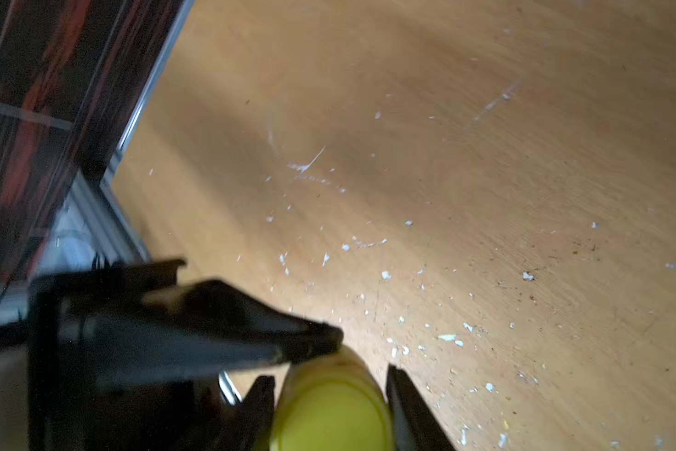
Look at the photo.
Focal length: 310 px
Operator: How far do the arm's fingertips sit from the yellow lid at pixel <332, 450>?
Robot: 17 millimetres
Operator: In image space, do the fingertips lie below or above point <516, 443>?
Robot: above
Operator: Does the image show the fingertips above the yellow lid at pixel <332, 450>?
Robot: yes
